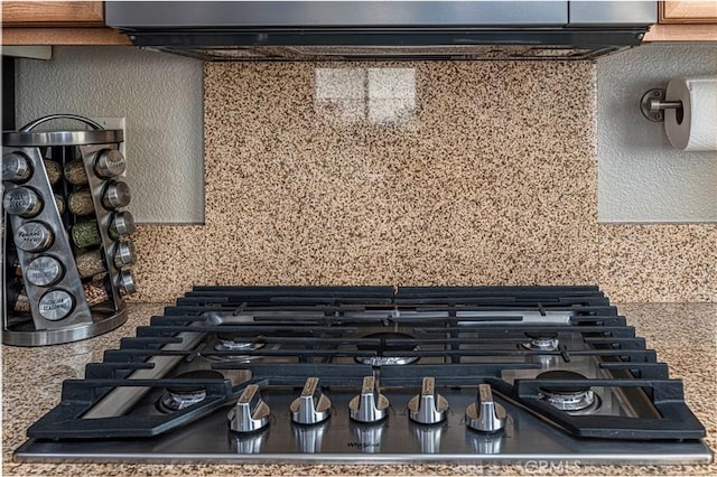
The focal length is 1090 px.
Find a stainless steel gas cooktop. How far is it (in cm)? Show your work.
Pixel: (373, 382)
Opposite edges: (65, 387), (676, 382)
Size in pixels = sqrt((676 - 65)**2 + (387 - 382)**2) = 611 px
Actual size ~ 77.8 cm
Distance from the camera = focal length * actual size / size in pixels = 1090 * 77.8 / 611 = 138.8 cm
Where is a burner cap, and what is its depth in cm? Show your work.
Pixel: (388, 349)
Opposite edges: (360, 349), (417, 347)
Size in pixels = sqrt((417 - 360)**2 + (349 - 347)**2) = 57 px
Actual size ~ 7.9 cm
Distance from the camera = focal length * actual size / size in pixels = 1090 * 7.9 / 57 = 151.1 cm
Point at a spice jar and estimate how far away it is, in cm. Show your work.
Pixel: (100, 167)
Opposite edges: (65, 176), (123, 159)
Size in pixels = sqrt((123 - 65)**2 + (176 - 159)**2) = 60 px
Actual size ~ 9.1 cm
Distance from the camera = focal length * actual size / size in pixels = 1090 * 9.1 / 60 = 165.3 cm
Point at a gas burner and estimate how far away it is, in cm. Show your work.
Pixel: (186, 391)
Opposite edges: (158, 409), (216, 371)
Size in pixels = sqrt((216 - 158)**2 + (409 - 371)**2) = 69 px
Actual size ~ 8.8 cm
Distance from the camera = focal length * actual size / size in pixels = 1090 * 8.8 / 69 = 139.0 cm
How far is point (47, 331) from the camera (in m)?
1.61
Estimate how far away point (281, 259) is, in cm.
183.2
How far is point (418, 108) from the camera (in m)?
1.80
